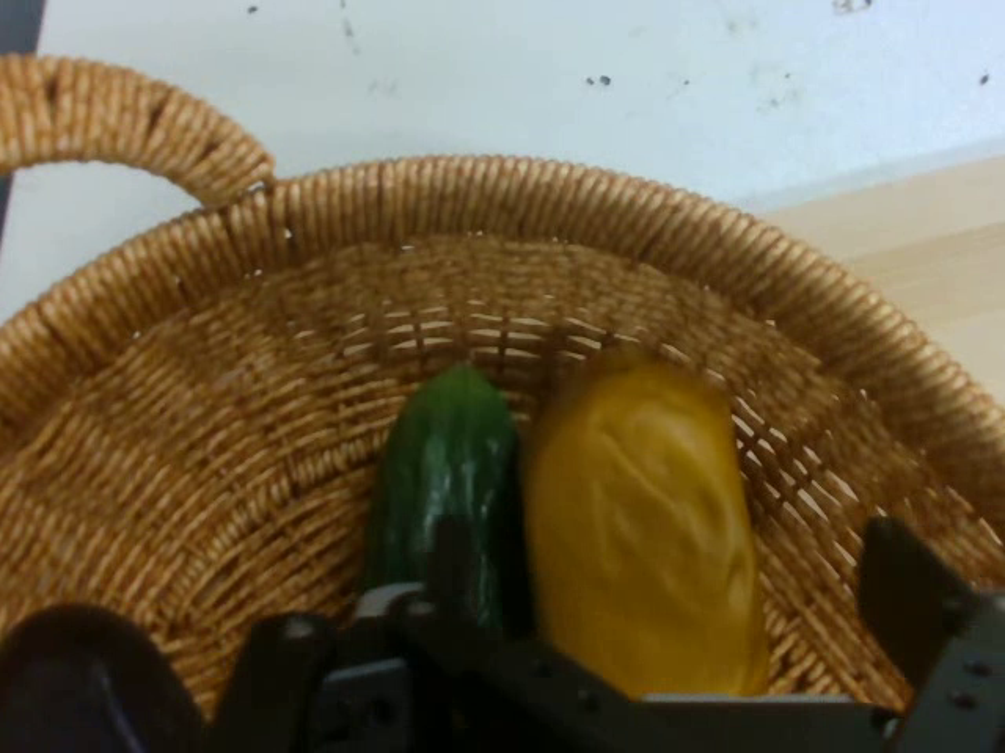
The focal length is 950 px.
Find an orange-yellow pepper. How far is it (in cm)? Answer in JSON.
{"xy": [639, 540], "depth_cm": 19.1}
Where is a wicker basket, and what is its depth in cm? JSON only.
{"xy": [204, 388], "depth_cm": 23.7}
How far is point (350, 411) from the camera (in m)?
0.25
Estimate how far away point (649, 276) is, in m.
0.21
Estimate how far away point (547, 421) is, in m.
0.21
